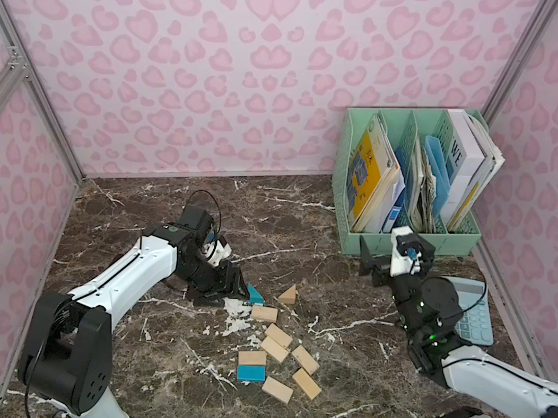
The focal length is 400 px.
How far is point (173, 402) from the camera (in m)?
0.818
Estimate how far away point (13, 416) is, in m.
0.807
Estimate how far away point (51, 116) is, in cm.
107.4
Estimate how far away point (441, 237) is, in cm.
99.4
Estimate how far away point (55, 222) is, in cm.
115.7
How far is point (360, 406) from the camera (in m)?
0.811
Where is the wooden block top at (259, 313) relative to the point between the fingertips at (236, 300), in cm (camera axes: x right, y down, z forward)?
5.0, 5.1, 8.6
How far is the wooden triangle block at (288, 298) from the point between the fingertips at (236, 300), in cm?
16.2
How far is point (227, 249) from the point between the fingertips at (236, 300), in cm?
10.9
